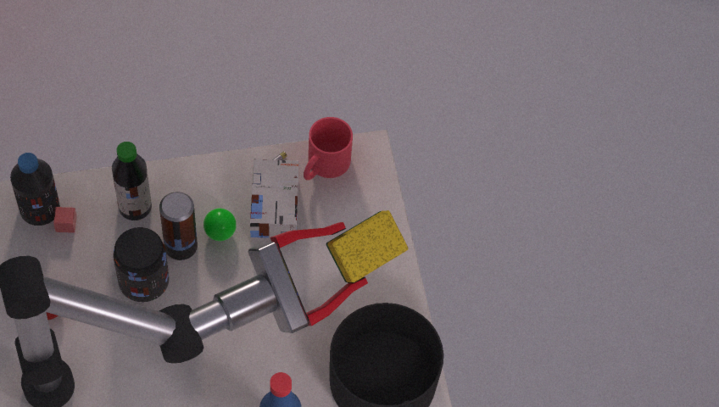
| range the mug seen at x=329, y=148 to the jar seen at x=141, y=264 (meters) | 0.41 |
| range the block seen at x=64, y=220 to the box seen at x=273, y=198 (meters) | 0.33 |
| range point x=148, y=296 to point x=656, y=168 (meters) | 1.60 |
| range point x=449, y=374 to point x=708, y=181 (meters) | 0.80 |
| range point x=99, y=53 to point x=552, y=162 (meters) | 1.11 |
